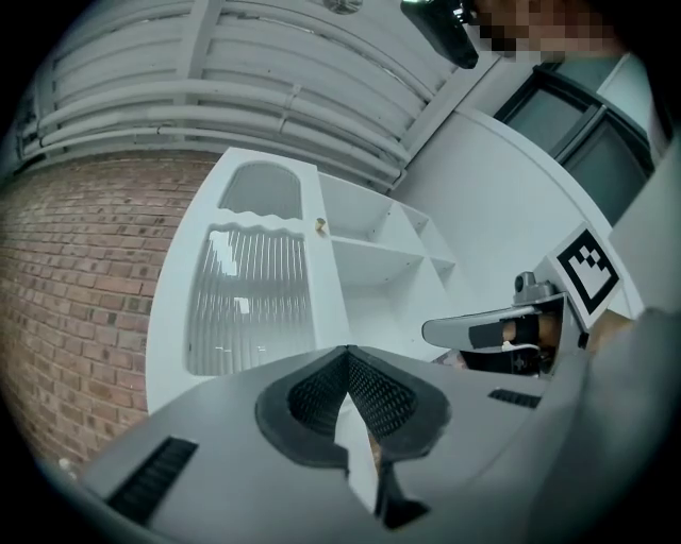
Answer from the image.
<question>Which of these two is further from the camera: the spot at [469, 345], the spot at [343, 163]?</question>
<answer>The spot at [343, 163]</answer>
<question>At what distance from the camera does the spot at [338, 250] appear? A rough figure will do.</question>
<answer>About 16 in</answer>
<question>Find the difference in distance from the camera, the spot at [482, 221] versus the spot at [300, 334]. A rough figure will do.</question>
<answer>About 22 in</answer>
